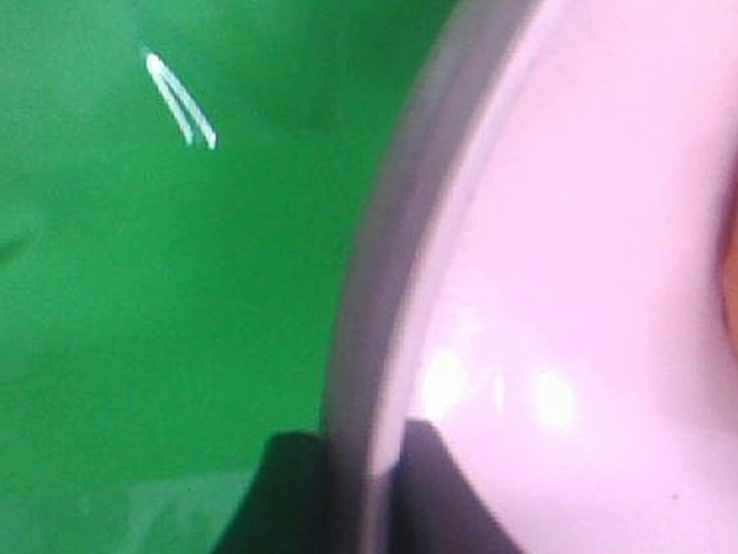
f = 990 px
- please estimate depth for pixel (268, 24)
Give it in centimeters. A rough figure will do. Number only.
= 20
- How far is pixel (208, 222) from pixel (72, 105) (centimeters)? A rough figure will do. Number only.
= 4
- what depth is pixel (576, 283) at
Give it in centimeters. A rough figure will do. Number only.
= 14
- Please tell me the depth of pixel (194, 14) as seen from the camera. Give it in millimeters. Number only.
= 193
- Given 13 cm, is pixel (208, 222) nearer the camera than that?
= No
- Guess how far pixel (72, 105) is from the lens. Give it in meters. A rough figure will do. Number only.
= 0.19
